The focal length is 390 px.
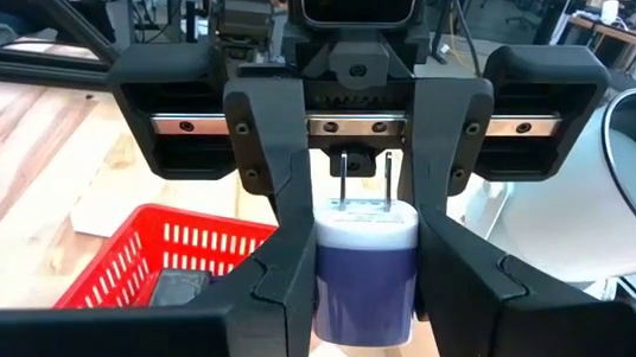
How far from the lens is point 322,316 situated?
0.103 meters

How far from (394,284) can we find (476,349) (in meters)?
0.030

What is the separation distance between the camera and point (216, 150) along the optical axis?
0.181 metres

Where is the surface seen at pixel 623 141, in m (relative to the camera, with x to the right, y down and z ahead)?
(0.212, -0.025, 0.255)

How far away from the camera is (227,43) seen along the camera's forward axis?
530mm

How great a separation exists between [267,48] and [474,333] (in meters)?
0.528

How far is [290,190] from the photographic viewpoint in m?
0.123

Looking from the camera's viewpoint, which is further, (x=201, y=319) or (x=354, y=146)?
(x=354, y=146)

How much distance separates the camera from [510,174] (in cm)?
17.1

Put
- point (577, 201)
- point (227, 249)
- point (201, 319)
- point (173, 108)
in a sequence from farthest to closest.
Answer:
point (227, 249) > point (577, 201) > point (173, 108) > point (201, 319)

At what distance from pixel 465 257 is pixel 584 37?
3810 millimetres

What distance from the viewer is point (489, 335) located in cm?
6.5

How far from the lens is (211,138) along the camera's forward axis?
0.177 metres

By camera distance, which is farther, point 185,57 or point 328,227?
point 185,57

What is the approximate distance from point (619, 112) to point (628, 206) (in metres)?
0.073

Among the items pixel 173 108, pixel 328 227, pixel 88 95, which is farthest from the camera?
pixel 88 95

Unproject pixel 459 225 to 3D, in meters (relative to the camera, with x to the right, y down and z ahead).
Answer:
(0.033, 0.011, 0.089)

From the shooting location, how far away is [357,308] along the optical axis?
0.324ft

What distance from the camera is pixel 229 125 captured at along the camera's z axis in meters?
0.142

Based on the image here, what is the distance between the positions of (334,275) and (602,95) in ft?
0.399

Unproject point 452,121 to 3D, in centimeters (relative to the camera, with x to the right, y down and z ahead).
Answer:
(4.7, -2.0, 13.1)

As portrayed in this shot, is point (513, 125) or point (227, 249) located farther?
point (227, 249)

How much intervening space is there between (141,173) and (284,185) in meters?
0.330
